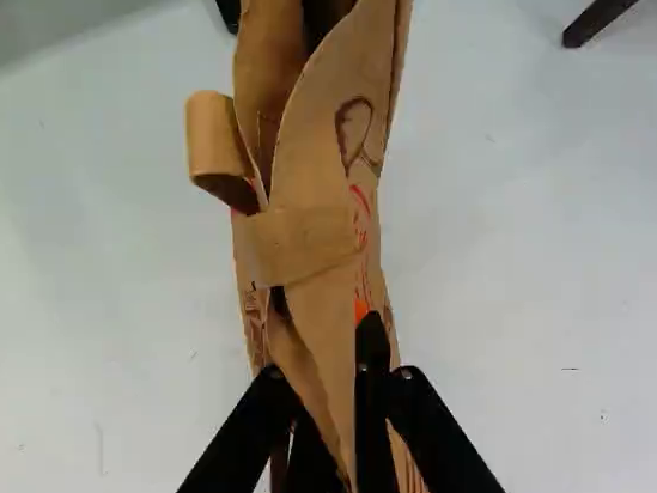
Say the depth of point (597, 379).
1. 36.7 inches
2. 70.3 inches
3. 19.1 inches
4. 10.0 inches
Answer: 3
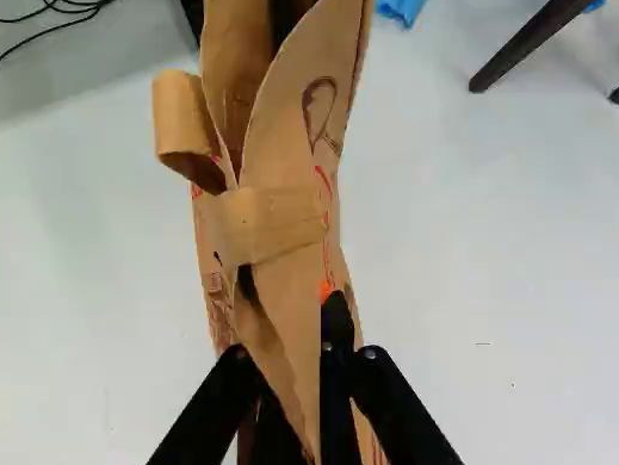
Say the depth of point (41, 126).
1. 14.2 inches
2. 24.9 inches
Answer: 2
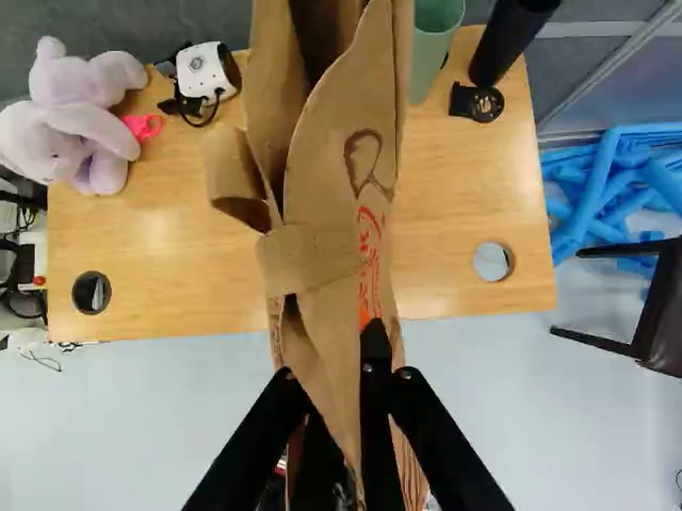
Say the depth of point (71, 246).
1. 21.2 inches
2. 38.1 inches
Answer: 1
